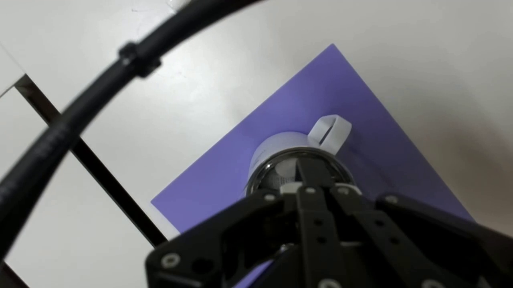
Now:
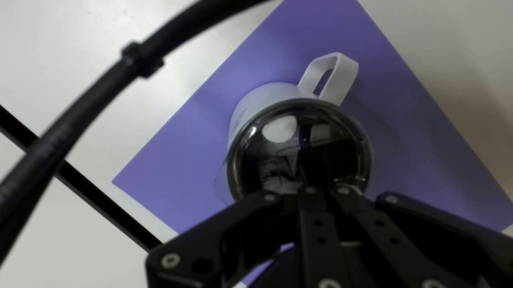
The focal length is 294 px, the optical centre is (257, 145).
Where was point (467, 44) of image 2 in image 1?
[450, 112]
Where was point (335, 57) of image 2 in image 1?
[334, 118]
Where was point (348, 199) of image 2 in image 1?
on the gripper
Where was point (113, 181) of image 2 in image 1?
[152, 201]
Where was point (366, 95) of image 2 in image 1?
[364, 147]
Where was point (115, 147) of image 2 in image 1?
[158, 172]
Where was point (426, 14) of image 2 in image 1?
[414, 87]
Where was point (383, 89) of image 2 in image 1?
[379, 143]
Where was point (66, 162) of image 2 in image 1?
[118, 181]
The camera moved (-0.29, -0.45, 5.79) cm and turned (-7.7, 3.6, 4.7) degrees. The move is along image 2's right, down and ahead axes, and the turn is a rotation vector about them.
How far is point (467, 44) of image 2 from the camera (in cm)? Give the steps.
In image 1: (450, 112)
Lens distortion: small
Corrected for the turn = (450, 112) rotated by (7.7, -3.6, -4.7) degrees = (425, 58)
Disparity in x = 425 - 467 = -42 px
Pixels from centre = 425 - 257 = 168 px
Depth = (focal length * move right - pixels from centre * move ahead) / disparity = (294 * (-0.29) - 168 * 5.79) / (-42) = (-85.26 - 972.72) / (-42) = -1057.98 / (-42) = 25.2 cm
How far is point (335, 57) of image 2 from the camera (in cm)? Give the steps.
In image 1: (334, 118)
Lens distortion: small
Corrected for the turn = (334, 118) rotated by (7.7, -3.6, -4.7) degrees = (312, 73)
Disparity in x = 312 - 335 = -23 px
Pixels from centre = 312 - 257 = 55 px
Depth = (focal length * move right - pixels from centre * move ahead) / disparity = (294 * (-0.29) - 55 * 5.79) / (-23) = (-85.26 - 318.45) / (-23) = -403.71 / (-23) = 17.6 cm
